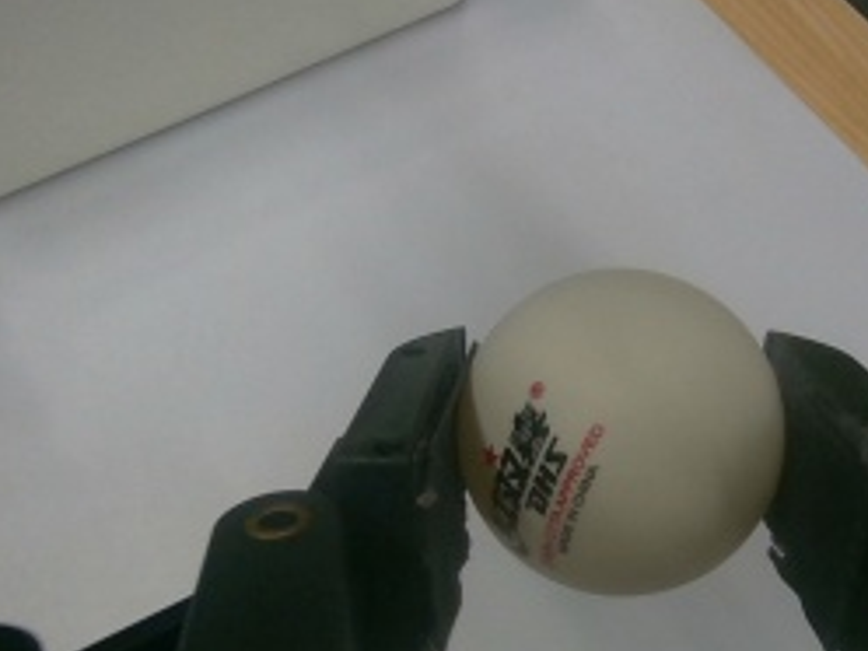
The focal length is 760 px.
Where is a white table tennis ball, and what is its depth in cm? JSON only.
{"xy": [624, 421], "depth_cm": 8.0}
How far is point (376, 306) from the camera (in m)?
0.30
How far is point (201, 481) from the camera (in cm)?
26.9
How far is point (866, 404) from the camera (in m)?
0.08
